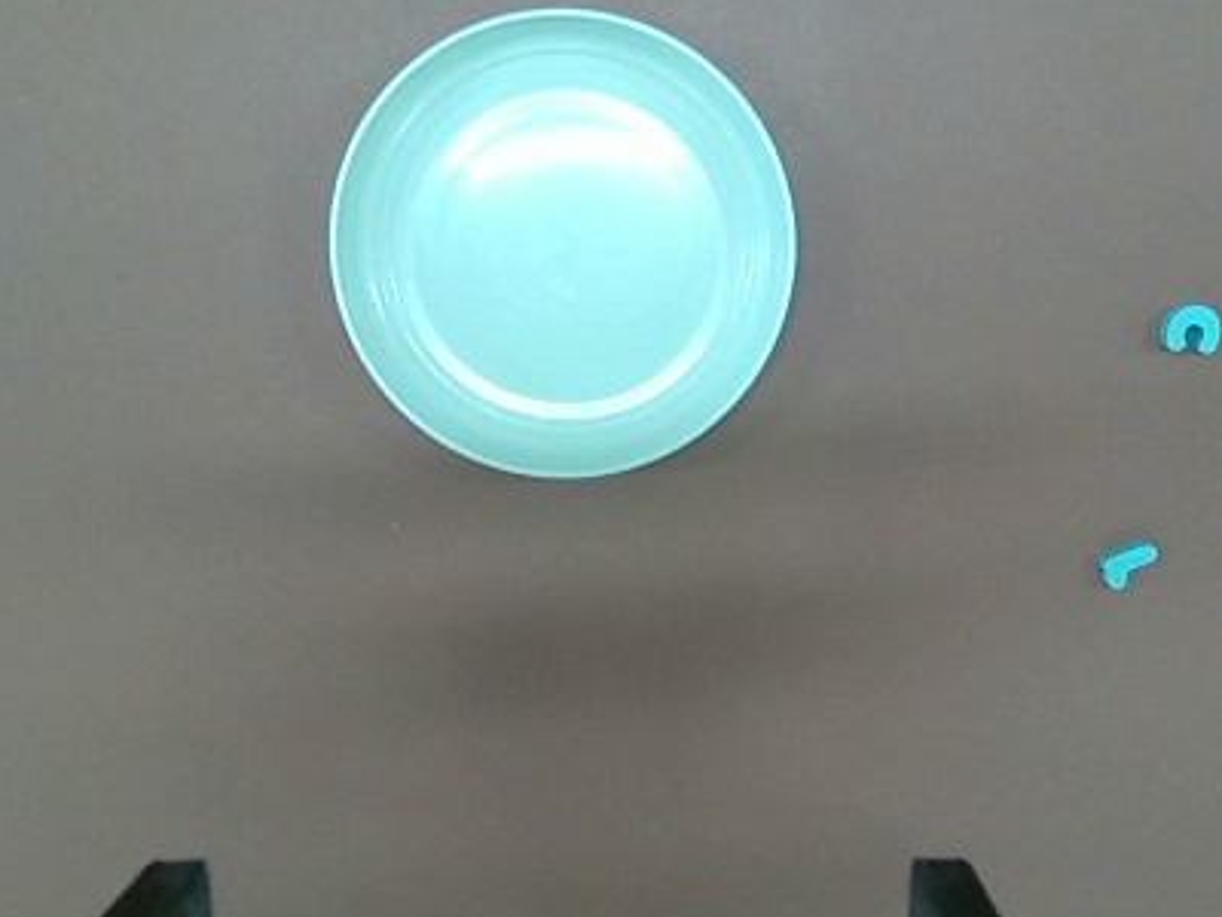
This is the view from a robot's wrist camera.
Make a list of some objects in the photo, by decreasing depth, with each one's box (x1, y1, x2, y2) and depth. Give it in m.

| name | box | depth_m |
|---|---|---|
| blue plastic letter | [1100, 541, 1161, 590] | 0.553 |
| turquoise plate | [330, 9, 794, 477] | 0.522 |

